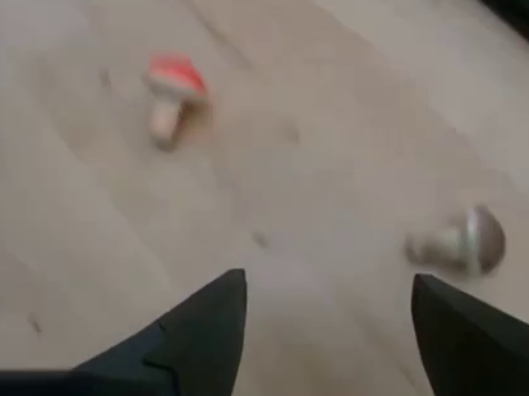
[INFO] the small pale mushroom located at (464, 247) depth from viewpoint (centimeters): 18
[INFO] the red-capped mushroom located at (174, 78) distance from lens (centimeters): 18
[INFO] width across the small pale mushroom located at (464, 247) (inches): 1
